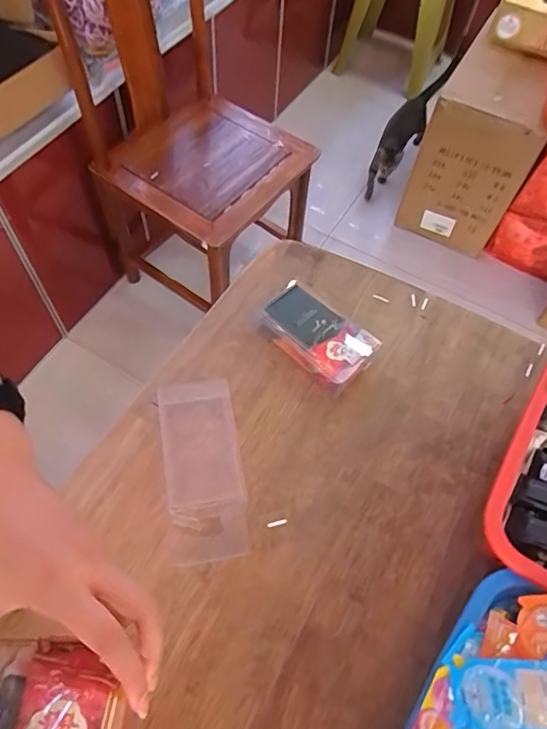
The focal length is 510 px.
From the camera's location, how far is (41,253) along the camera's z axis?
1.628 m

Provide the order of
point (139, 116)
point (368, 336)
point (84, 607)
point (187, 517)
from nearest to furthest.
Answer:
point (84, 607) → point (187, 517) → point (368, 336) → point (139, 116)

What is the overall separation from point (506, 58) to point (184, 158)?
0.978 meters

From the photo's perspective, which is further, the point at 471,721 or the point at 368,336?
the point at 368,336

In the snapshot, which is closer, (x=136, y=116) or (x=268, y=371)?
(x=268, y=371)

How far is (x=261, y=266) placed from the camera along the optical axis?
2.499 feet

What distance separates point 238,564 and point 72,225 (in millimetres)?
1284

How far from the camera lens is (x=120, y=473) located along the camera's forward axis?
1.958 ft

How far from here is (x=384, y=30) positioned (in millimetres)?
2168

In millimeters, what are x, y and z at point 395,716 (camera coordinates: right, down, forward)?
(115, 334, 489)

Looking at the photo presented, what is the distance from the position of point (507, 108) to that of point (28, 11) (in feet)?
3.935

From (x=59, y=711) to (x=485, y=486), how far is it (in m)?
0.514

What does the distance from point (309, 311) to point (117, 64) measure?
2.880ft

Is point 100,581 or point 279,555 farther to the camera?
point 279,555

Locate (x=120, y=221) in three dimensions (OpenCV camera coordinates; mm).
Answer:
(-428, -401, 1435)

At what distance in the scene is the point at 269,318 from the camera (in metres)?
0.660

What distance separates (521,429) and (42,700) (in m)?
0.491

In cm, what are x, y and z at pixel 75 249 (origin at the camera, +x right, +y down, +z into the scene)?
(-61.1, -35.4, 158.1)

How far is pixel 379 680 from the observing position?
0.501 meters

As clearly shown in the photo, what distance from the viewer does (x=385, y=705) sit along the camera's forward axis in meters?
0.492

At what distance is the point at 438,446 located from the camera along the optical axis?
0.629 metres

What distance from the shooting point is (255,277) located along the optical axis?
753 millimetres

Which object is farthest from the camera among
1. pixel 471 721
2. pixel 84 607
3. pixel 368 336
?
pixel 368 336
